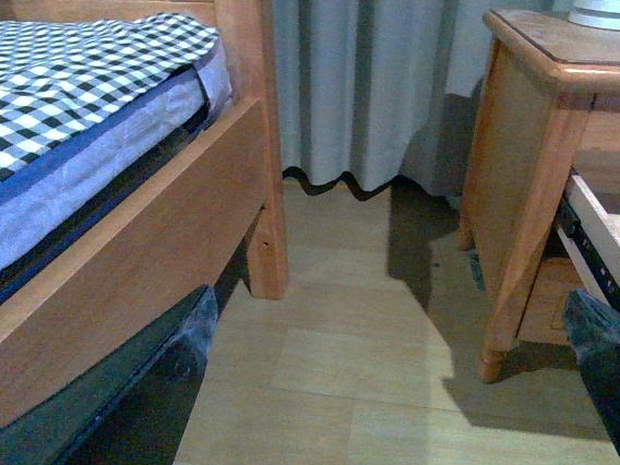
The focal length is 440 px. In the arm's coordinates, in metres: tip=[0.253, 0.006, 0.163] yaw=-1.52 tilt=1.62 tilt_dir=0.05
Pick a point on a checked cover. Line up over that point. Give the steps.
Checked cover: pixel (88, 66)
Going straight down, the gripper lands: below the picture
Offset right in the picture ≈ -0.227 m
Offset up in the picture ≈ 0.300 m
Picture right, in the arm's axes = (cos(yaw), sin(yaw)) = (cos(-1.52), sin(-1.52)) = (0.051, -0.999)
Picture up, in the arm's axes = (-sin(yaw), cos(yaw)) = (0.999, 0.051)
Move = offset right * picture right + offset up * picture up = -0.227 * (0.051, -0.999) + 0.300 * (0.999, 0.051) = (0.288, 0.242) m
Target = tip + move = (0.253, 0.006) + (0.288, 0.242) = (0.541, 0.248) m
Distance to move = sqrt(0.288^2 + 0.242^2) = 0.376 m
Lined up before moving (within 0.02 m)? 0.376 >= 0.02, so no
